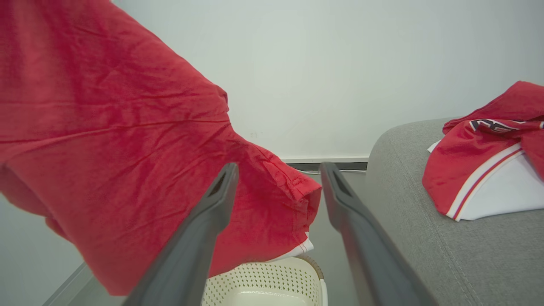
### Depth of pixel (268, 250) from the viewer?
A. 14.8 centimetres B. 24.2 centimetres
B. 24.2 centimetres

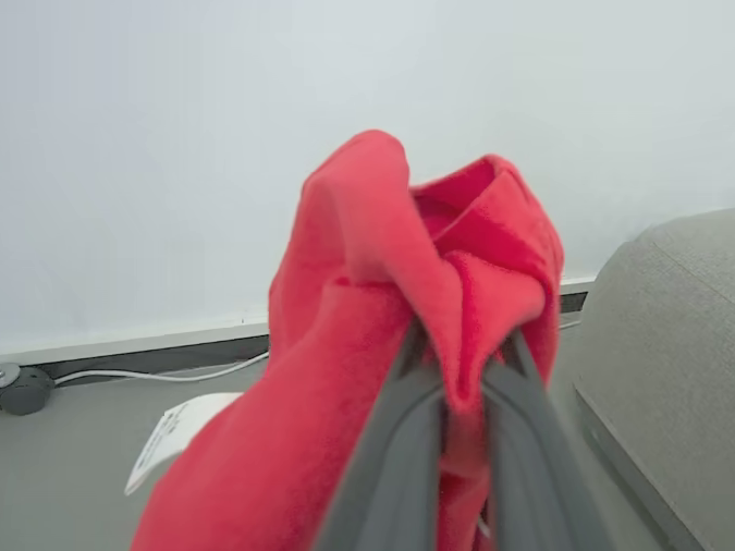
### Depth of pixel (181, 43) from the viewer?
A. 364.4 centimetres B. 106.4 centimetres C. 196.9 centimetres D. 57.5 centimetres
D. 57.5 centimetres

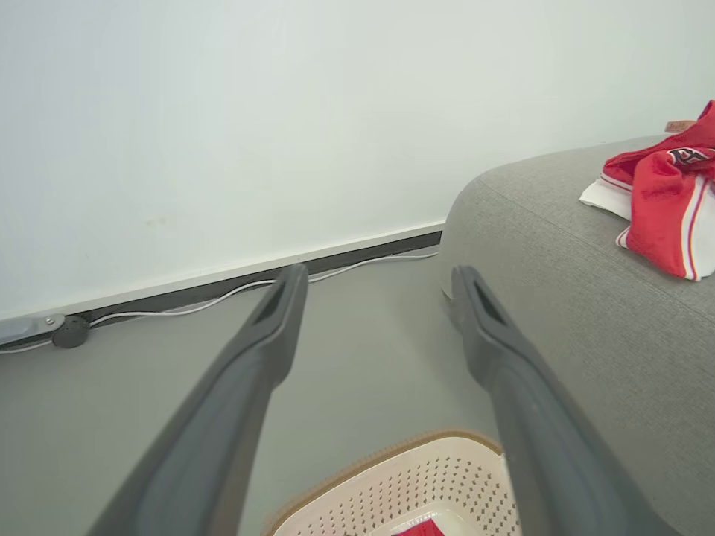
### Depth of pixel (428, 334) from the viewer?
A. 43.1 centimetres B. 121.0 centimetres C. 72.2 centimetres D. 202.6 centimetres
C. 72.2 centimetres

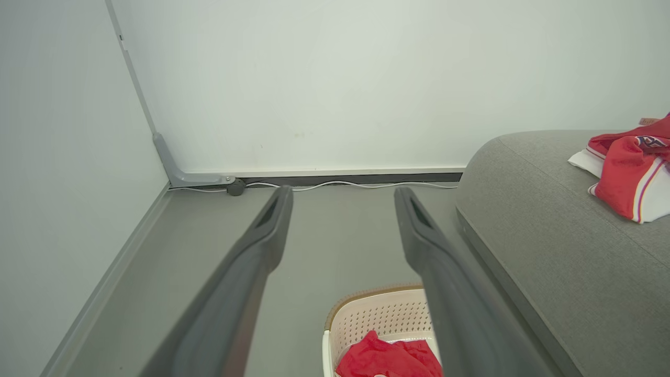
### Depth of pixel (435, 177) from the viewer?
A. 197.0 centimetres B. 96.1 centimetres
B. 96.1 centimetres

